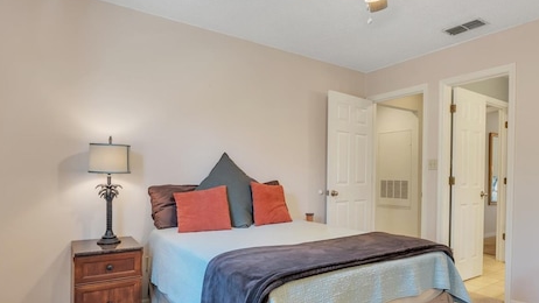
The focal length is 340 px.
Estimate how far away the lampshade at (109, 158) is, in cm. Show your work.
Endpoints: (88, 155), (129, 155)
Physical span ≈ 30.0 cm
Span in the image = 129 - 88 = 41 px
Distance from the camera = focal length * physical span / span in the image = 340 * 30.0 / 41 = 248.8 cm
